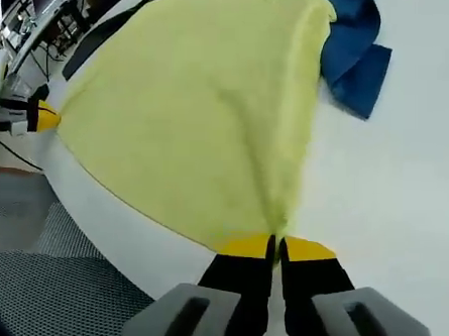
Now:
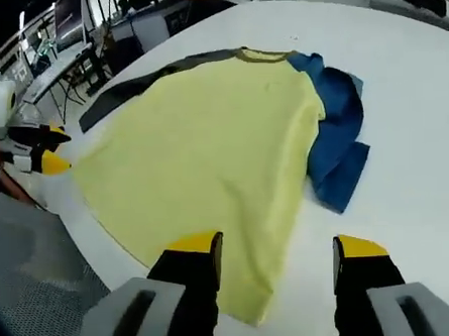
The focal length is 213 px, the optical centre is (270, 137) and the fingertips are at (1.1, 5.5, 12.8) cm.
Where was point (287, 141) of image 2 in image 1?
[294, 44]
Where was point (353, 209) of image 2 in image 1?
[379, 114]
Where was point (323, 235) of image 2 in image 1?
[347, 146]
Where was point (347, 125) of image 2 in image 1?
[363, 27]
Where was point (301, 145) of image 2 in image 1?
[311, 47]
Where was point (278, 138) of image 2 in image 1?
[284, 43]
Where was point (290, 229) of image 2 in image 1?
[305, 140]
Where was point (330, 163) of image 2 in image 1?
[347, 62]
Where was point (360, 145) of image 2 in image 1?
[380, 48]
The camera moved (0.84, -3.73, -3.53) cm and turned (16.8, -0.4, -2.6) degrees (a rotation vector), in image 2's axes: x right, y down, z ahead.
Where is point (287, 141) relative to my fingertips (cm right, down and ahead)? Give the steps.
Same point in image 1: (294, 44)
Lens distortion: too large to triangulate
Depth: about 23.5 cm
Right of the camera = (x - centre x) * depth / focal length = (287 - 270) * 23.5 / 213 = 1.9 cm
Down from the camera = (y - centre y) * depth / focal length = (141 - 137) * 23.5 / 213 = 0.4 cm
Offset = (right, down, depth) - fingertips = (1.9, 0.4, 23.5) - (1.1, 5.5, 12.8) = (0.8, -5.1, 10.7) cm
Between the fingers? no
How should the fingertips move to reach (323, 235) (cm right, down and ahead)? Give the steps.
Same point in image 1: (347, 146)
Lens distortion: too large to triangulate
Depth: about 17.3 cm
Right of the camera: about 4.8 cm
Down from the camera: about 8.9 cm
Offset = (right, down, depth) - fingertips = (4.8, 8.9, 17.3) - (1.1, 5.5, 12.8) = (3.7, 3.4, 4.5) cm
Between the fingers? no
